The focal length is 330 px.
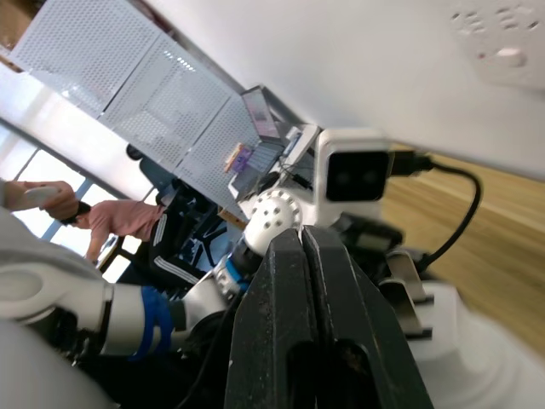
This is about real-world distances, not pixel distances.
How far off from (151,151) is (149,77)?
12.04 inches

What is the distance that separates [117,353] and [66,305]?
0.213 feet

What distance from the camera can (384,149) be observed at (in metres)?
0.207

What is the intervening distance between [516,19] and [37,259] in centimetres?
41.5

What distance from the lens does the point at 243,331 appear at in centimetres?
6.2

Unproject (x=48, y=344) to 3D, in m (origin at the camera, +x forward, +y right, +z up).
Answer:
(0.260, -0.179, -0.110)

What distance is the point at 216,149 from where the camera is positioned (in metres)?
1.473

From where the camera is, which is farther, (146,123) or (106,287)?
(146,123)

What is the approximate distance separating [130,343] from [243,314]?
11.52 inches

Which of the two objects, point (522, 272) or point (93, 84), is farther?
point (93, 84)

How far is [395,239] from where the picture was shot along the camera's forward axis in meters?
0.205

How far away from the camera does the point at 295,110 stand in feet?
3.772

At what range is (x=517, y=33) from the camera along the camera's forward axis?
0.694ft

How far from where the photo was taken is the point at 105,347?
29.4 centimetres

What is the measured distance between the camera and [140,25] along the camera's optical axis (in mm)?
1248

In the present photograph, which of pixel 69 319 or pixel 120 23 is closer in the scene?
pixel 69 319

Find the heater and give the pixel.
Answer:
[478,357]

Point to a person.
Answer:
(111, 217)

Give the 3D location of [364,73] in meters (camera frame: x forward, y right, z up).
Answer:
(0.522, 0.146, 0.209)
